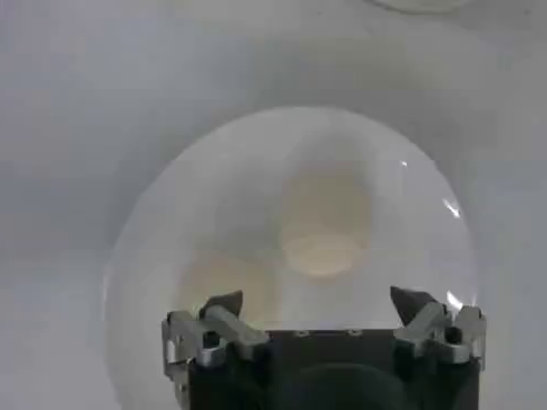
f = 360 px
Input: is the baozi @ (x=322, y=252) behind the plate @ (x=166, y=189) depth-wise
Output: yes
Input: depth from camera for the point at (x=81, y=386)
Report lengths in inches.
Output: approximately 10.7 inches
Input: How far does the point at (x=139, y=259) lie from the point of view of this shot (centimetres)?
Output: approximately 26.3 centimetres
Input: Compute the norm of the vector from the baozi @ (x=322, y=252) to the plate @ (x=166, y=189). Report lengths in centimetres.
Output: approximately 13.4 centimetres
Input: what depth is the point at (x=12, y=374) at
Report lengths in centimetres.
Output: approximately 26.2 centimetres
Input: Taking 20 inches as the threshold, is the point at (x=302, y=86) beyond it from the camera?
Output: no
